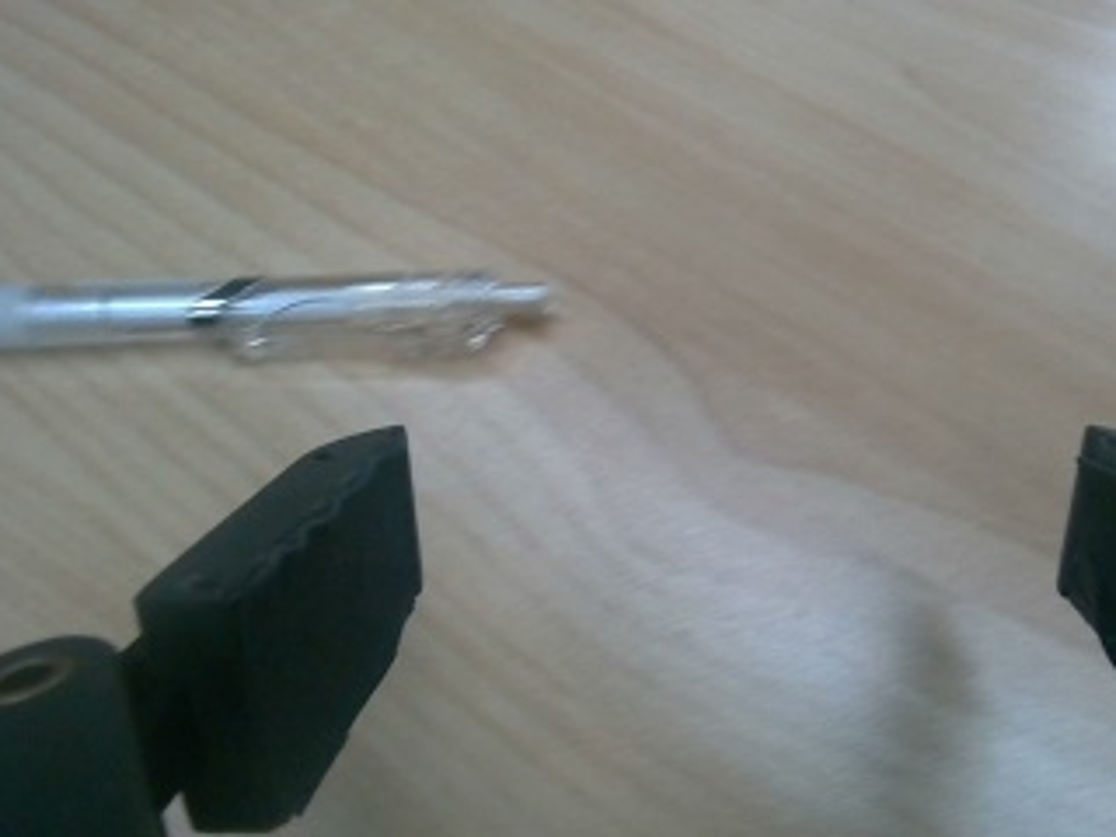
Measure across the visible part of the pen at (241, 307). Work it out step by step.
True size ≈ 1.4 cm
Endpoints: (241, 279), (243, 356)
Size in pixels = √((243 - 241)² + (356 - 279)²) = 77 px
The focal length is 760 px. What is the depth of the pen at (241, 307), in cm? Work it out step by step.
Depth = focal length × true size / size in pixels = 760 × 1.4 / 77 = 13.8 cm
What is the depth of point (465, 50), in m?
0.183
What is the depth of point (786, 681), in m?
0.120
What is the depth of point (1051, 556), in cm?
12.9
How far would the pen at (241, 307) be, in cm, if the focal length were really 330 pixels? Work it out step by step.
Depth = focal length × true size / size in pixels = 330 × 1.4 / 77 = 6.0 cm
